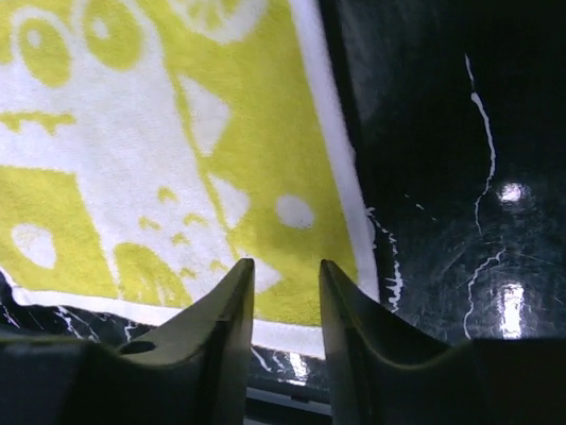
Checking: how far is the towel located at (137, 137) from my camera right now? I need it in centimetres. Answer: 16.1 cm
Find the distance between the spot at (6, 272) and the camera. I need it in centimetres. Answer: 26.1 cm
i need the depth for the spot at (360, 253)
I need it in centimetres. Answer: 15.2 cm
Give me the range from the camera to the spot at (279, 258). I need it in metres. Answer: 0.164 m
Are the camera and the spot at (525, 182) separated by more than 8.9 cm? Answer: yes
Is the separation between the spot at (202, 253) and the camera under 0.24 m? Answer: yes
